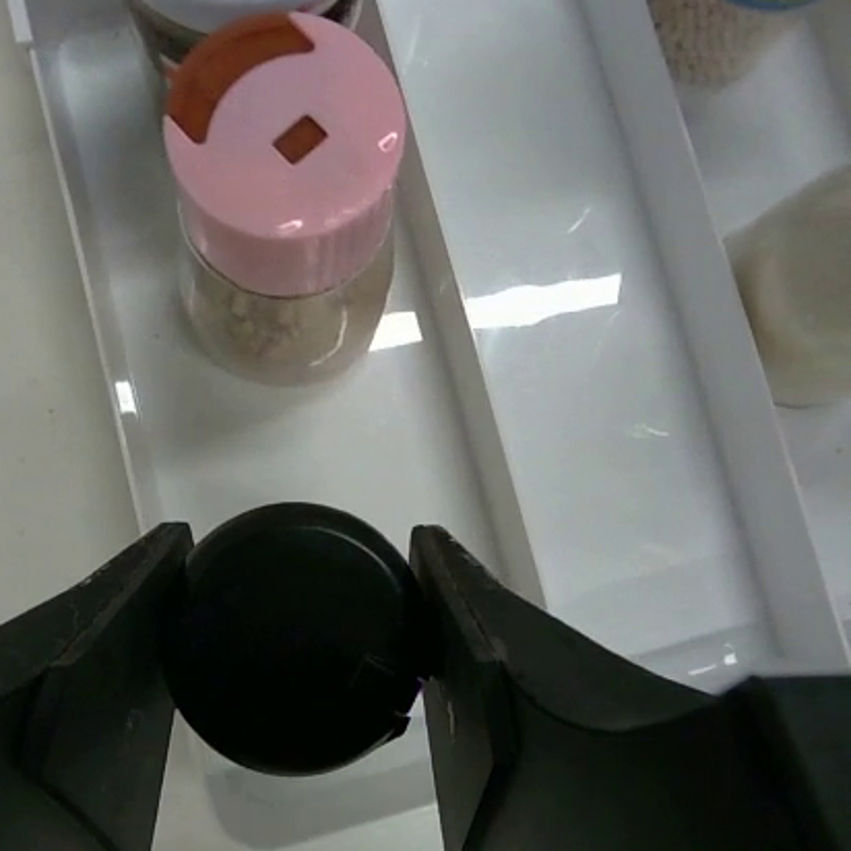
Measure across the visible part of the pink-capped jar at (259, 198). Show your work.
Real size ≈ 4.1 cm
Edge pixels: (178, 198), (393, 198)
Size in the image = 393 − 178 = 215 px
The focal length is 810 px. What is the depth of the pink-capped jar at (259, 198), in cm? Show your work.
Depth = focal length × real size ÷ size in the image = 810 × 4.1 ÷ 215 = 15.4 cm
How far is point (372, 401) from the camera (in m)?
0.26
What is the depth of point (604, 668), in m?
0.08
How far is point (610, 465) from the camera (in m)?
0.26
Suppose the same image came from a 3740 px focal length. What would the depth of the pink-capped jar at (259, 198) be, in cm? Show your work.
Depth = focal length × real size ÷ size in the image = 3740 × 4.1 ÷ 215 = 71.3 cm
